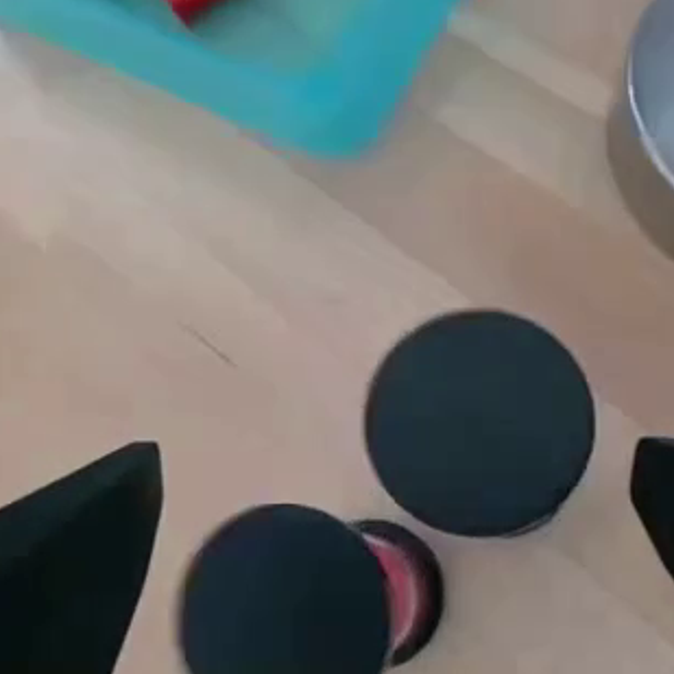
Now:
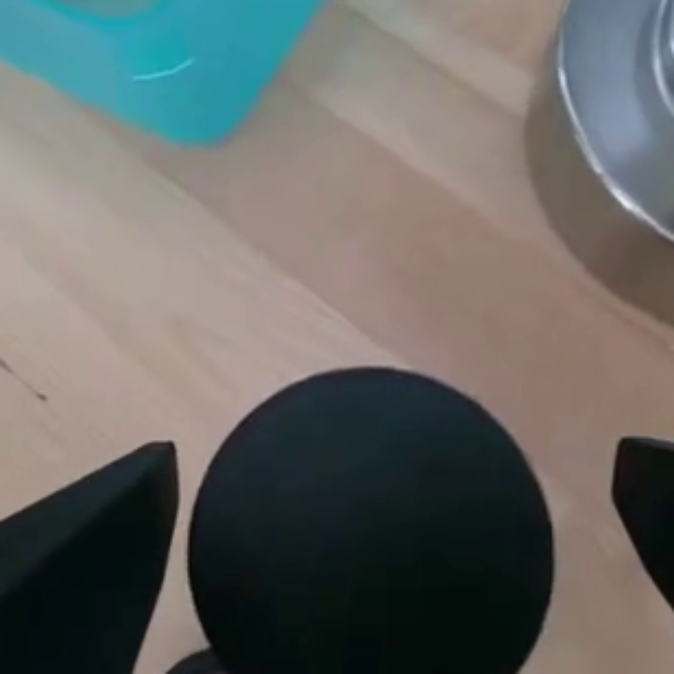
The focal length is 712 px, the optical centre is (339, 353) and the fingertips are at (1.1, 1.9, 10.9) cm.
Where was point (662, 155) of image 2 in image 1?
out of view
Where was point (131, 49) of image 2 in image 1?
[292, 92]
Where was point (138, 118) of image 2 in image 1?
[295, 141]
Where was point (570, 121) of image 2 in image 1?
[638, 128]
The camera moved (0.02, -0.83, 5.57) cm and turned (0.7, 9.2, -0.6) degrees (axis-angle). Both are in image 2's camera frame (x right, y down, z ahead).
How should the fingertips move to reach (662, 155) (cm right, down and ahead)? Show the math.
Match in image 1: out of view, so can't triangulate
Depth by eye ≈ 16.6 cm
Right of the camera = (x - centre x) × depth / focal length = (662 - 339) × 16.6 / 712 = 7.5 cm
Down from the camera = (y - centre y) × depth / focal length = (155 - 353) × 16.6 / 712 = -4.6 cm
From the fingertips = (right, down, depth) - fingertips = (7.5, -4.6, 16.6) - (1.1, 1.9, 10.9) = (6.4, -6.5, 5.7) cm
Would the fingertips close on that exact spot? no
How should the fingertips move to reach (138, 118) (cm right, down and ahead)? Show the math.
Match in image 1: (295, 141)
Lens distortion: small
With the camera's turn undone = (295, 141) rotated by (-0.7, -9.2, 0.6) degrees = (181, 145)
Shift in x = 181 - 138 = 43 px
Pixels from centre = 181 - 339 = -158 px
Depth = (focal length × move right - pixels from centre × move ahead) / shift = (712 × 0.02 - (-158) × 5.57) / 43 = (14.24 - (-880.06)) / 43 = 894.3 / 43 = 20.8 cm
Right of the camera = (x - centre x) × depth / focal length = (138 - 339) × 20.8 / 712 = -5.9 cm
Down from the camera = (y - centre y) × depth / focal length = (118 - 353) × 20.8 / 712 = -6.9 cm
From the fingertips = (right, down, depth) - fingertips = (-5.9, -6.9, 20.8) - (1.1, 1.9, 10.9) = (-7.0, -8.8, 9.9) cm
Would the fingertips close on that exact spot? no
